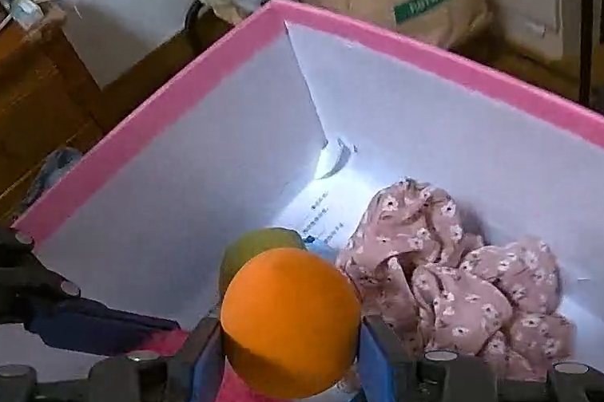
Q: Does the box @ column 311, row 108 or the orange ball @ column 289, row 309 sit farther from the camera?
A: The box
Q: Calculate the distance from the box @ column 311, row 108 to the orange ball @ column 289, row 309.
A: Around 16.2 centimetres
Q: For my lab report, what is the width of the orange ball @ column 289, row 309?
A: Around 3.4 centimetres
